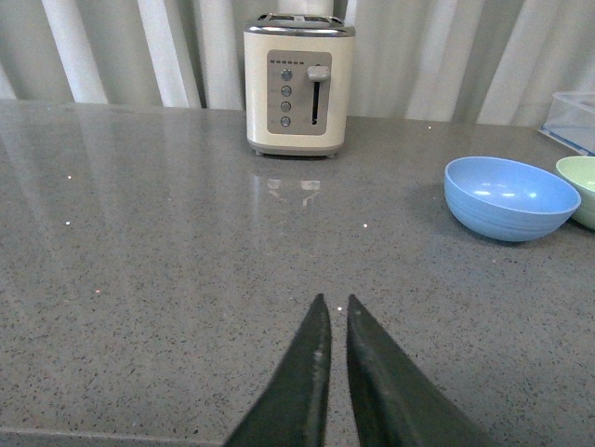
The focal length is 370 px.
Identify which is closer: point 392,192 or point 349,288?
point 349,288

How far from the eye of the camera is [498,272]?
0.363m

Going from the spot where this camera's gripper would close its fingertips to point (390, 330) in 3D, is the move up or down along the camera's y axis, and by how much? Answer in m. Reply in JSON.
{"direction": "down", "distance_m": 0.059}

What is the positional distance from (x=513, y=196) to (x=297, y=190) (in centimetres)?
27.0

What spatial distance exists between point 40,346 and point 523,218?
1.408ft

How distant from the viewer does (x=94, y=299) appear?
0.311m

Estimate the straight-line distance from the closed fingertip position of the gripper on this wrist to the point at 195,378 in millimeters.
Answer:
189

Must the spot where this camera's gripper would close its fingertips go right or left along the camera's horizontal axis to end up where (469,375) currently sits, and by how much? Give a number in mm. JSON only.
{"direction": "right", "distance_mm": 114}

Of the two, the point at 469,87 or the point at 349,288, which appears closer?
the point at 349,288

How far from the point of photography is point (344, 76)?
0.509 m

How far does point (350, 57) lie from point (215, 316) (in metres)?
0.390

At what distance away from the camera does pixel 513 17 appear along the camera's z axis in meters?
0.666

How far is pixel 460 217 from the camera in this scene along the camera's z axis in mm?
407

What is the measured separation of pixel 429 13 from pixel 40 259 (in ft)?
2.371

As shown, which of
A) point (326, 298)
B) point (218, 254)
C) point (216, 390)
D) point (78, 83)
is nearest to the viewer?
point (216, 390)

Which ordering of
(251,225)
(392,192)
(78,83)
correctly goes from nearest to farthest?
(251,225) < (392,192) < (78,83)

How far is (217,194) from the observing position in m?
0.475

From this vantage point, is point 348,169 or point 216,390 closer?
point 216,390

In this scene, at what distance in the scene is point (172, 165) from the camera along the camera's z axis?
21.44 inches

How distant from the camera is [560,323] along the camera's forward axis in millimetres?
310

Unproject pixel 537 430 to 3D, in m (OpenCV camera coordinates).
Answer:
(0.152, 0.127, 0.233)

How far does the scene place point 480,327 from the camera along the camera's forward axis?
30.3cm

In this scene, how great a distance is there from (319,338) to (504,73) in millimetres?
813

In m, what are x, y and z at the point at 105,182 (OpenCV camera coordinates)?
(-0.255, -0.062, 0.490)

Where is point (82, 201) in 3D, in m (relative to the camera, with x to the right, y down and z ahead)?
(-0.260, -0.033, 0.446)

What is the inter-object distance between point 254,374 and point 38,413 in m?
0.135

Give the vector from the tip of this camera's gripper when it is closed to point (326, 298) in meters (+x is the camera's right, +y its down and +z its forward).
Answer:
(0.017, 0.039, 0.223)
